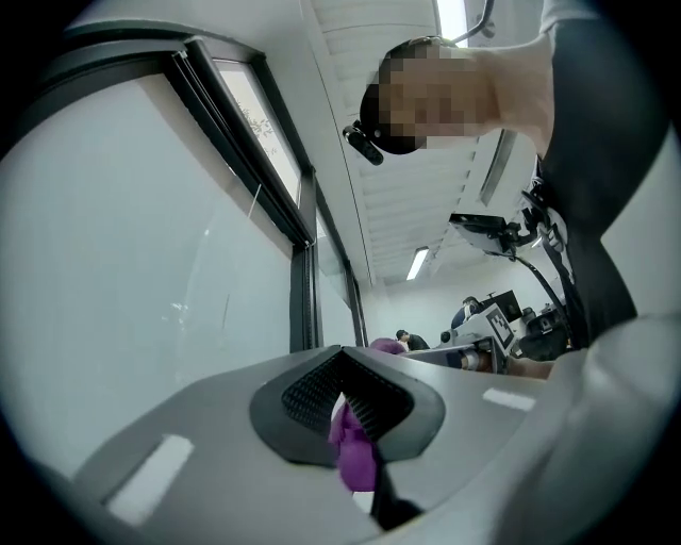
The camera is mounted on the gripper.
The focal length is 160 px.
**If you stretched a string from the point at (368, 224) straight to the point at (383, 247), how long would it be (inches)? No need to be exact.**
About 29 inches, straight-line.

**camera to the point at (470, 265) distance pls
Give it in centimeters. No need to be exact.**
Maybe 414 centimeters.

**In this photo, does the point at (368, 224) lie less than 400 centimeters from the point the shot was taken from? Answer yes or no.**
yes

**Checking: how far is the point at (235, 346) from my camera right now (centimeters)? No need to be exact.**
It's roughly 32 centimeters from the lens.

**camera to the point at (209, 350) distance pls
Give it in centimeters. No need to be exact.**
Maybe 25 centimeters.

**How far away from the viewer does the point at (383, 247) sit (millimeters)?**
About 2901 millimeters.

